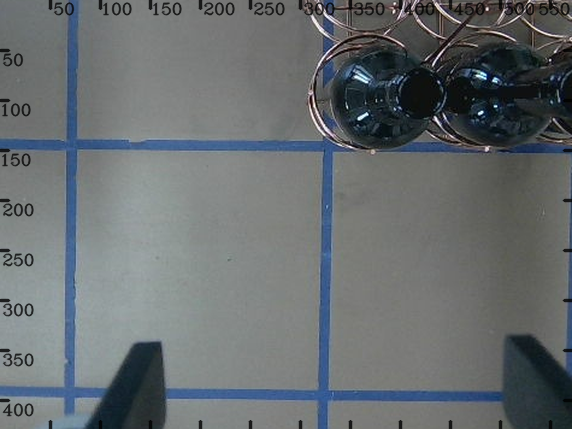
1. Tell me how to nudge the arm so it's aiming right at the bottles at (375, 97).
0.041 m right, 0.071 m up
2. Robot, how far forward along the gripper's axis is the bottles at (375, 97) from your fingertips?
approx. 0.192 m
